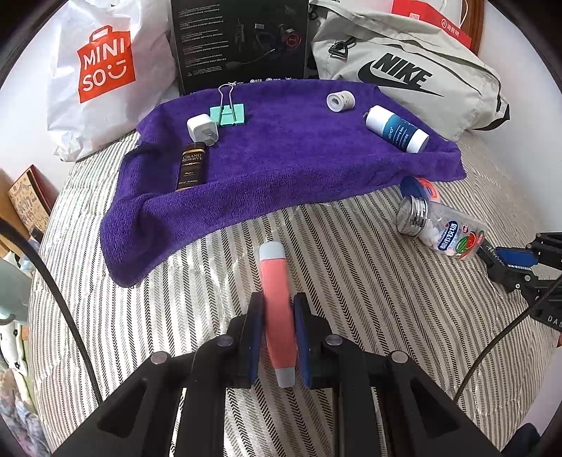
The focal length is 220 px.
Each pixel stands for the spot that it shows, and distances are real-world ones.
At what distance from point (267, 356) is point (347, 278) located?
0.232 feet

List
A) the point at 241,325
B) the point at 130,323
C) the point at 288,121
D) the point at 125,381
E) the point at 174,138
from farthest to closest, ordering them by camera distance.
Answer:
1. the point at 288,121
2. the point at 174,138
3. the point at 130,323
4. the point at 241,325
5. the point at 125,381

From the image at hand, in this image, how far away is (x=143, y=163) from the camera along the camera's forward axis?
5.78 inches

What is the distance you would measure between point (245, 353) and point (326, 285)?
7.5cm

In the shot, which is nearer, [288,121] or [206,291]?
[206,291]

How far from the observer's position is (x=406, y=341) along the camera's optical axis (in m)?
0.111

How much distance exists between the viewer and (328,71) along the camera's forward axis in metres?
0.287

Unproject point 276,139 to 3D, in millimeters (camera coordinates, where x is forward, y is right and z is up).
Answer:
(209, -1, 109)

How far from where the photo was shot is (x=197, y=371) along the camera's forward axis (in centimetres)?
6.0

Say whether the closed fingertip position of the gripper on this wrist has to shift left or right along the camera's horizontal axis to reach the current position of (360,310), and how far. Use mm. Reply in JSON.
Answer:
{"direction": "right", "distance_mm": 52}

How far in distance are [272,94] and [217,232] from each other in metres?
0.227

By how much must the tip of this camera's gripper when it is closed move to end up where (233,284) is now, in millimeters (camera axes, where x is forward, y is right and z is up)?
(3, -28, 9)

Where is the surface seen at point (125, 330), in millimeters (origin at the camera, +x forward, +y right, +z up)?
(113, -106, -60)

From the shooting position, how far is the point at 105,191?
0.184 metres

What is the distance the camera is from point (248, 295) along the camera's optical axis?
5.13 inches

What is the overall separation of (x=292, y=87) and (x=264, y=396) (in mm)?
347

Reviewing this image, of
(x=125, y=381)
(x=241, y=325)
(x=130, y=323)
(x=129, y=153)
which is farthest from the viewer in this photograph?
(x=129, y=153)

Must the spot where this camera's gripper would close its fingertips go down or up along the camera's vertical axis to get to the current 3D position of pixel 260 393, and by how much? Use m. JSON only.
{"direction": "down", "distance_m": 0.048}

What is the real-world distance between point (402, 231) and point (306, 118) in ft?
0.602

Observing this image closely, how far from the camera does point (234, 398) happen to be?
0.097 metres

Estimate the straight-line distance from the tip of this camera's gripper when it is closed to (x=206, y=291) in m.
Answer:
0.046

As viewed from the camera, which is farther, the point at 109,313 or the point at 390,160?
the point at 390,160

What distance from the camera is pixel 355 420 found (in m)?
0.041

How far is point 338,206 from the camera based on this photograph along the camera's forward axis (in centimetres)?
16.7

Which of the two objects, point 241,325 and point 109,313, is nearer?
point 241,325

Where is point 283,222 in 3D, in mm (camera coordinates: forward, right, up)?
(159, 4, 15)

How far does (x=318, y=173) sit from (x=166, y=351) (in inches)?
6.03
